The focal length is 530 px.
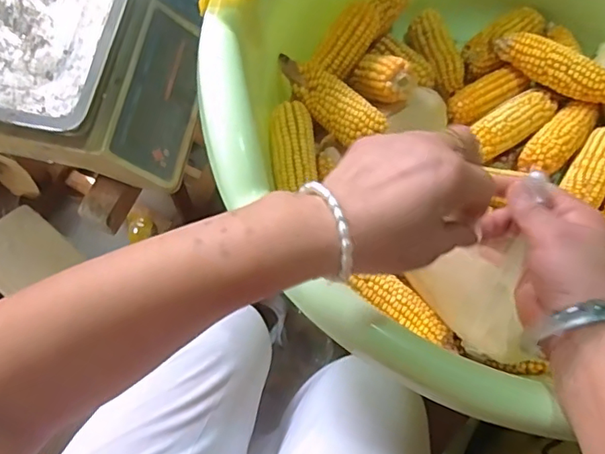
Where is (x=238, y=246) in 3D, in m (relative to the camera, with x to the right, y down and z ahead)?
(-0.034, 0.011, 0.267)

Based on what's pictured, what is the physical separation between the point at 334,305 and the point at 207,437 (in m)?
0.18

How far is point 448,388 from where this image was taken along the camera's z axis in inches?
14.08

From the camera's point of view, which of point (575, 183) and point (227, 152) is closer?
point (227, 152)

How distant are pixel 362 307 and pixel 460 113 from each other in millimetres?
371

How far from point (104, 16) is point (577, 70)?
51.7 cm

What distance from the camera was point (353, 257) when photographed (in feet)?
0.94

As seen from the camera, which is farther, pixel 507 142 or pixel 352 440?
pixel 507 142

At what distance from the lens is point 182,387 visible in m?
0.44

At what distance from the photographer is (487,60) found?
26.30 inches

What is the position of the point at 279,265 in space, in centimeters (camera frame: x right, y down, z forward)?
(-1.3, 2.1, 27.2)

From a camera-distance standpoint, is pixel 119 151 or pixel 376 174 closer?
pixel 376 174

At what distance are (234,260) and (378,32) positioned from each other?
1.548 feet

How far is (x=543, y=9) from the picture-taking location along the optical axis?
0.70 metres

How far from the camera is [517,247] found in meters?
0.39

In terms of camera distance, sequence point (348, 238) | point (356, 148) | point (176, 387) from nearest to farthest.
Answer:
point (348, 238) → point (356, 148) → point (176, 387)

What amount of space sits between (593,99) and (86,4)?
56.5 cm

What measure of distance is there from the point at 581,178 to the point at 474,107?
13.7 centimetres

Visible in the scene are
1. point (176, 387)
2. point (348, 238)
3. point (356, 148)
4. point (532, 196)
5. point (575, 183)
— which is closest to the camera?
point (348, 238)

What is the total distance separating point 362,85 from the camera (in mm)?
600

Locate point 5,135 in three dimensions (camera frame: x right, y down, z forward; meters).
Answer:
(-0.334, -0.100, 0.572)

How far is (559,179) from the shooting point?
64.5 centimetres

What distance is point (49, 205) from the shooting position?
97.1 cm
